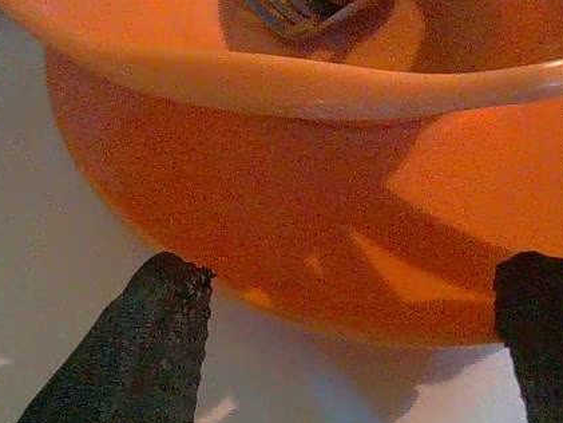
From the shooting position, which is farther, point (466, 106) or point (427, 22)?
point (427, 22)

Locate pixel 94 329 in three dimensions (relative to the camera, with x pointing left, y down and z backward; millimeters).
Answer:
(26, 17, -76)

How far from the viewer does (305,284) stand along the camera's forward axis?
12.0 centimetres

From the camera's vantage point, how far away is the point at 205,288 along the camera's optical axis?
0.095 meters

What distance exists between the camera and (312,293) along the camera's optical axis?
0.119 m

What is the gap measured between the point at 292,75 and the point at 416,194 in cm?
7.8

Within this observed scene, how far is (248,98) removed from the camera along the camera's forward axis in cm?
6.9

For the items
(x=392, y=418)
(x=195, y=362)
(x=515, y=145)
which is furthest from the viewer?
(x=515, y=145)

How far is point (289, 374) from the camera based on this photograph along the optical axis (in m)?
0.119

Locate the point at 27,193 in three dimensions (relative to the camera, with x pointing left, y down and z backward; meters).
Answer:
(0.073, -0.005, -0.159)

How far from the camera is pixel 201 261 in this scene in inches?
4.67

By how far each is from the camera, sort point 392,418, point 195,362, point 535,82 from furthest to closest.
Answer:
1. point 392,418
2. point 195,362
3. point 535,82

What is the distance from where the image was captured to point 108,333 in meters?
0.074

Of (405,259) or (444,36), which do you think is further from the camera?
(444,36)

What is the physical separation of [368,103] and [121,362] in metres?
0.045

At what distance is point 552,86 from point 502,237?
6.9 centimetres

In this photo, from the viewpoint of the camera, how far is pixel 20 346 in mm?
132

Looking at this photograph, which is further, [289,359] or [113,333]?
[289,359]

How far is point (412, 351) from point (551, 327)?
4.3 cm

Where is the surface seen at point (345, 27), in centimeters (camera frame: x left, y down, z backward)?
(-1.9, -5.3, -15.7)

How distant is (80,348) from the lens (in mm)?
73

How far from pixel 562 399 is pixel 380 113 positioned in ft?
0.160
